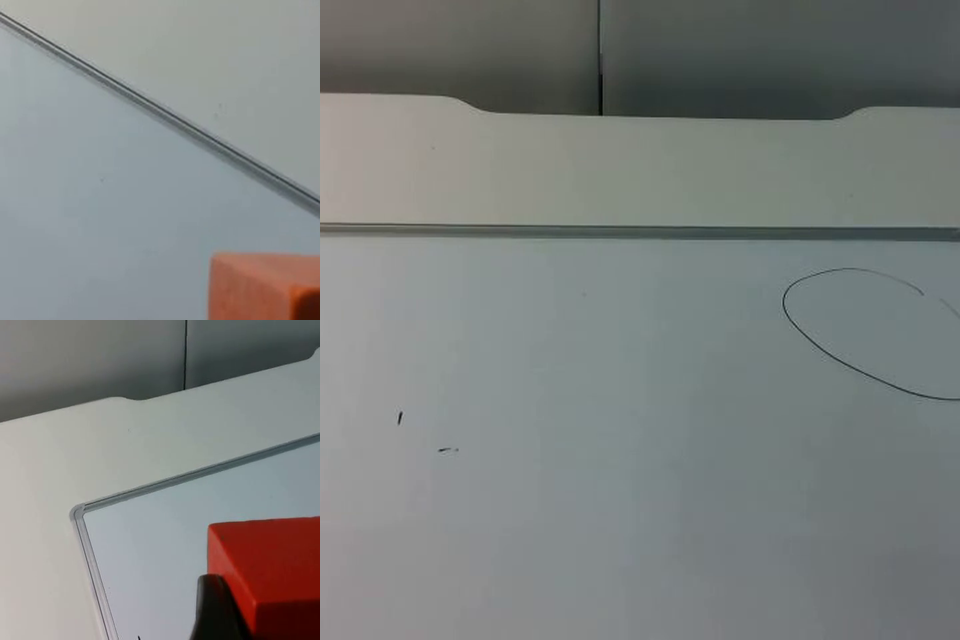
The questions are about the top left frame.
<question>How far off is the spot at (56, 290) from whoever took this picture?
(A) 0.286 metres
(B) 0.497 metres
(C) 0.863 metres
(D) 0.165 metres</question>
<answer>(B) 0.497 metres</answer>
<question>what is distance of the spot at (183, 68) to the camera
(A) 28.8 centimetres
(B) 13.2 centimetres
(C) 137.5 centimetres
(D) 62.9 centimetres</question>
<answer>(D) 62.9 centimetres</answer>
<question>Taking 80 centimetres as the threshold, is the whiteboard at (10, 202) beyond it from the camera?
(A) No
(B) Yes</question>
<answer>(A) No</answer>
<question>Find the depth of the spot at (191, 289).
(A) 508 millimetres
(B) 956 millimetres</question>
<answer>(A) 508 millimetres</answer>
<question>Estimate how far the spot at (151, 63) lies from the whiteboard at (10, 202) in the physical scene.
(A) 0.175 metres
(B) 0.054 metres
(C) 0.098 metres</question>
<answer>(A) 0.175 metres</answer>
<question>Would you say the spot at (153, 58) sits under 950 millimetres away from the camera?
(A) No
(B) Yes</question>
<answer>(B) Yes</answer>
